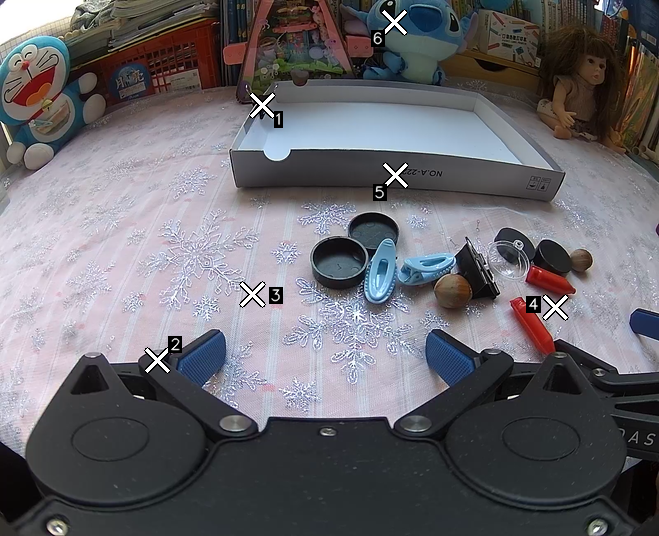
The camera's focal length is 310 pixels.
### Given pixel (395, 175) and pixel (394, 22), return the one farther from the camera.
pixel (394, 22)

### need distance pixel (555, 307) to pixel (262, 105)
32.9 cm

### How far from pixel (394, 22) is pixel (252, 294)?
40.4 cm

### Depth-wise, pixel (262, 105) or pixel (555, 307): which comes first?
pixel (555, 307)

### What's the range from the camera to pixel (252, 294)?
17.2 cm

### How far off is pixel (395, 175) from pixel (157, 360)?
20.4 cm

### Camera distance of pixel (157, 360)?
8.4 cm

